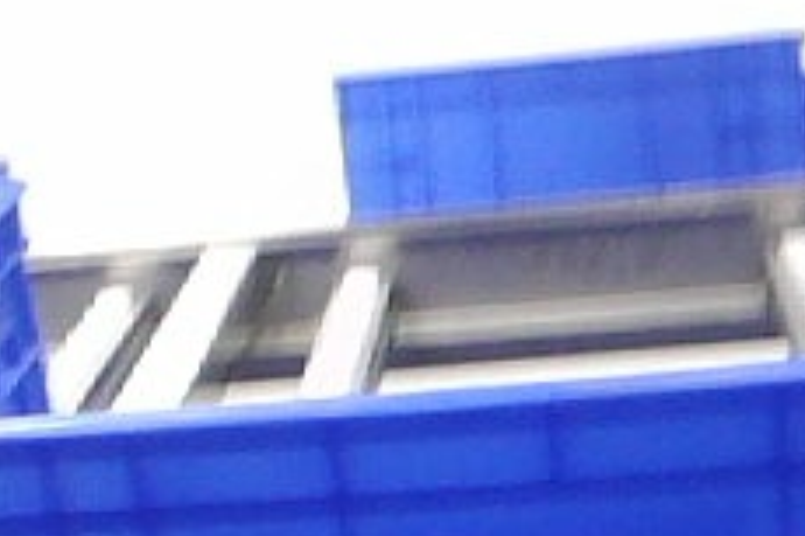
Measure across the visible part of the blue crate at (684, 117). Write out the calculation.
Actual size ~ 41.3 cm
Edges: (346, 149), (799, 105)
Size in the image = sqrt((799 - 346)**2 + (149 - 105)**2) = 455 px
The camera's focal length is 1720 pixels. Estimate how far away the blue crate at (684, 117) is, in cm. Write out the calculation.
Distance = focal length * actual size / size in the image = 1720 * 41.3 / 455 = 156.1 cm
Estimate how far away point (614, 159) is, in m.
1.573
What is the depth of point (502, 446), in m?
0.537
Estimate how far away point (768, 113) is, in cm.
155.7
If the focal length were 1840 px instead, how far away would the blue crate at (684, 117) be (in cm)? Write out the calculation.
Distance = focal length * actual size / size in the image = 1840 * 41.3 / 455 = 167.0 cm
